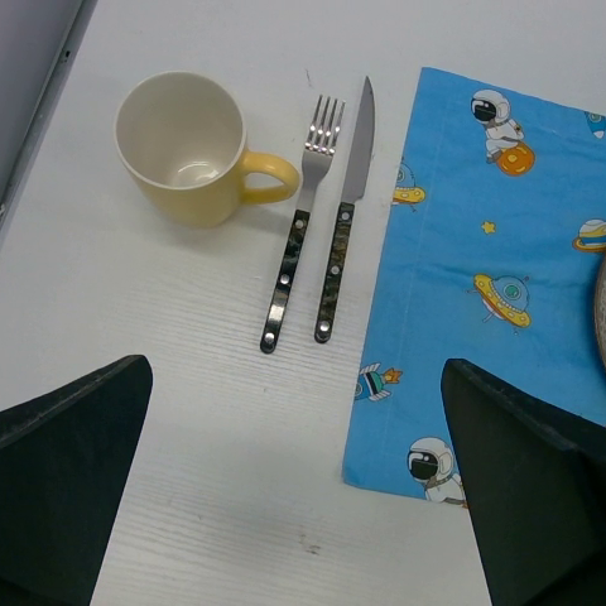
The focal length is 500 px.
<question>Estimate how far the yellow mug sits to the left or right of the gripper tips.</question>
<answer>My estimate is 0.094 m left.</answer>
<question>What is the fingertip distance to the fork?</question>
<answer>That's about 0.257 m.</answer>
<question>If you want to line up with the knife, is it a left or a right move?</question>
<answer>I'm going with right.</answer>
